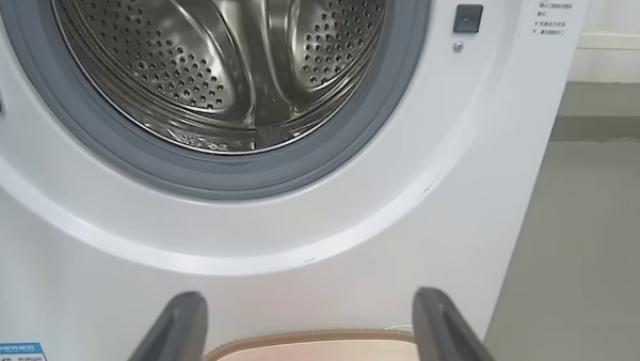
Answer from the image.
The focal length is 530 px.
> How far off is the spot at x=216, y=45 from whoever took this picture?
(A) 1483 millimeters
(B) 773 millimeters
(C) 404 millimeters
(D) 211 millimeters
B
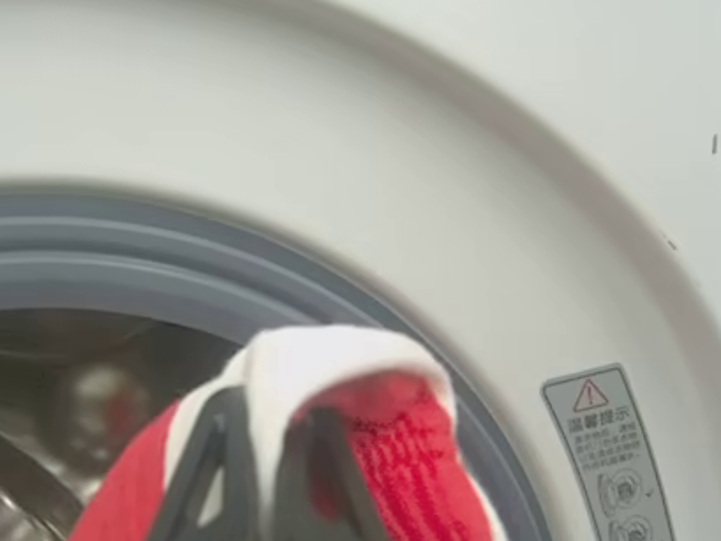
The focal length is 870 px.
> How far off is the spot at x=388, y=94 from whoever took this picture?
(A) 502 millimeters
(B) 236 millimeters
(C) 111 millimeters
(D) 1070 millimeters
B
